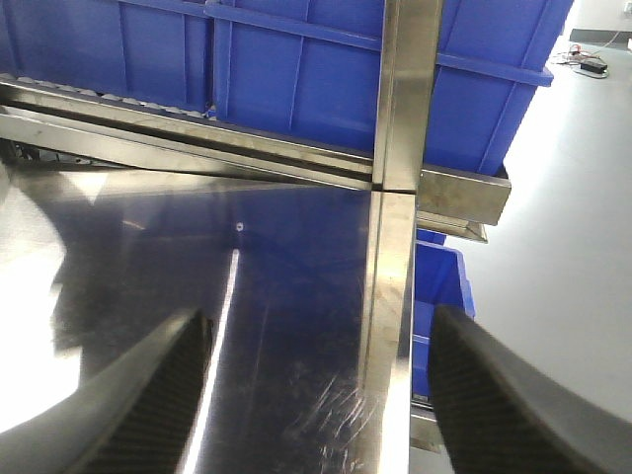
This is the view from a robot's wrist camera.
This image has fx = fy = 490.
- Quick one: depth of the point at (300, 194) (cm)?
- Depth: 65.7 centimeters.
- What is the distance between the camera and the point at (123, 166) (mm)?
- 721 millimeters or so.
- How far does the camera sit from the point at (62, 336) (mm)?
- 430 millimeters from the camera.
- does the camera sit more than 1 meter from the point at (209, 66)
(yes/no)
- No.
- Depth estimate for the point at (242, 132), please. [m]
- That's 0.709 meters.
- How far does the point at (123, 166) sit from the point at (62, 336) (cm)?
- Close to 34.8 centimeters.
